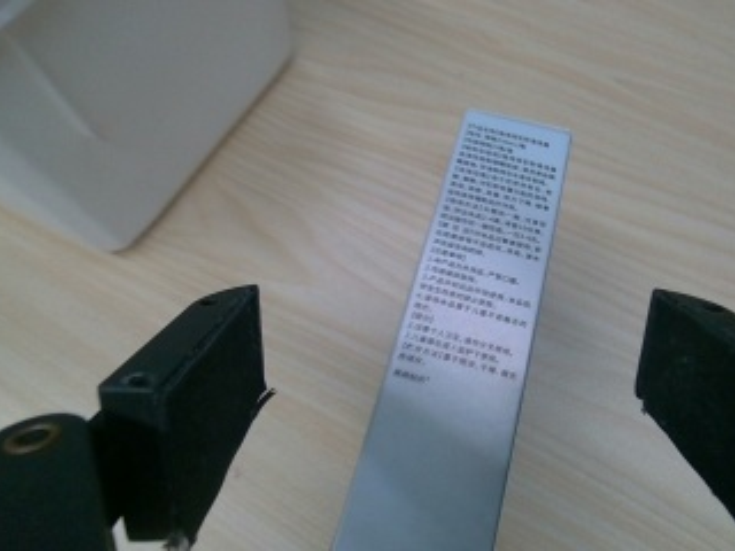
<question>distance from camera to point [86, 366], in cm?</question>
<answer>22.5</answer>
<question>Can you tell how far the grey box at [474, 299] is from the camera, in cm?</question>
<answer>13.2</answer>
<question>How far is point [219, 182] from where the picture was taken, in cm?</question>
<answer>26.2</answer>
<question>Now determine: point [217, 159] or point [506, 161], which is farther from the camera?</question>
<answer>point [217, 159]</answer>
